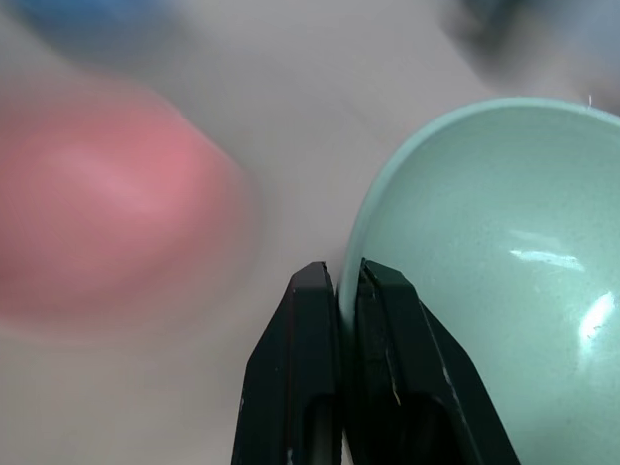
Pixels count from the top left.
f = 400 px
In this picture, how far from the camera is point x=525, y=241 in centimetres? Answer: 13.2
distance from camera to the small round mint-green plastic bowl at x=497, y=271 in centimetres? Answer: 13.0
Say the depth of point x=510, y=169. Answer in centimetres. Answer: 12.0
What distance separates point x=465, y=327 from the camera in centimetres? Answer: 12.5
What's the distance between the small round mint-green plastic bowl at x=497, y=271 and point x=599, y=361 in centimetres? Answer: 4.5
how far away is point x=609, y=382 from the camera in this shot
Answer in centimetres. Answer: 12.8
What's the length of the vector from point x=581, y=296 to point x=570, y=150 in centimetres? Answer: 5.1
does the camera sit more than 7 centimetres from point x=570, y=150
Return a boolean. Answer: True
